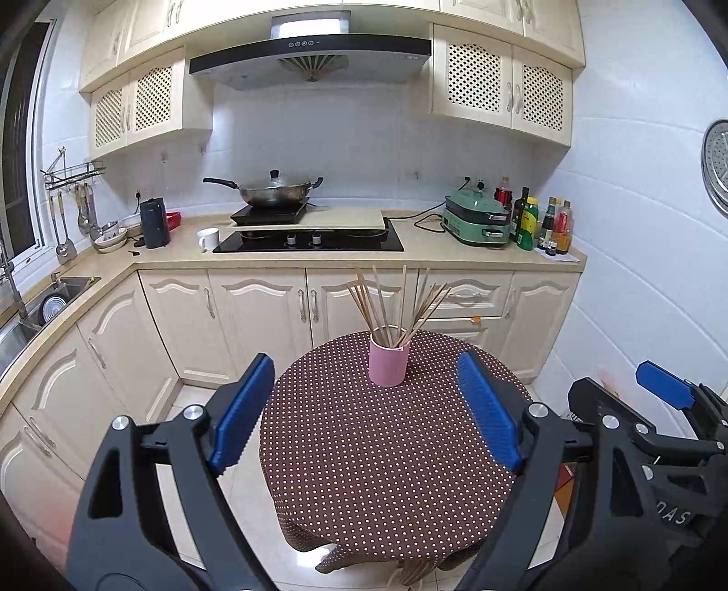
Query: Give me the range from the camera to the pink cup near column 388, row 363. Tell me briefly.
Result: 536 mm or so.
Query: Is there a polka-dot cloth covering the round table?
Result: Yes, the round table is covered with a polka-dot cloth.
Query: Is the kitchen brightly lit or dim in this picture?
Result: The kitchen is brightly lit.
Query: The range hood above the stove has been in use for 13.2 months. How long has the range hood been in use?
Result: The range hood has been in use for 13.2 months.
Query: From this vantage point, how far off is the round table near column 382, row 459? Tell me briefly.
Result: It's about 409 mm away.
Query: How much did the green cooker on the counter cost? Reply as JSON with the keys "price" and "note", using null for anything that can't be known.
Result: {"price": null, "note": "The photo doesn't show what the green cooker cost."}
